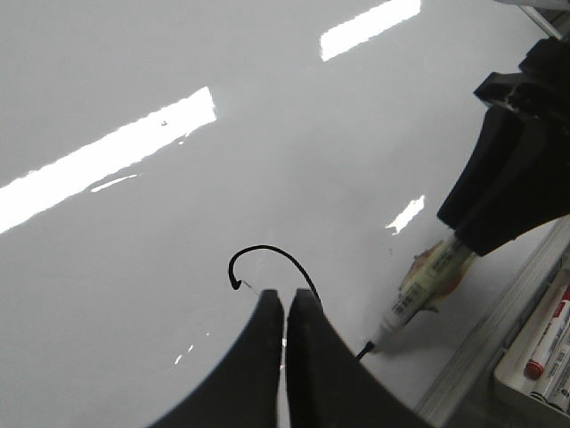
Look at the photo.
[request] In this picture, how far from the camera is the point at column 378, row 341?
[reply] 27.8 cm
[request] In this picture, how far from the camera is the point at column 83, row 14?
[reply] 30.7 cm
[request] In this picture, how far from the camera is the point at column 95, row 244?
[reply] 24.4 cm
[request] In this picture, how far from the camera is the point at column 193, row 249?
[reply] 26.2 cm
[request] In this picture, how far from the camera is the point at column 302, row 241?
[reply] 29.0 cm
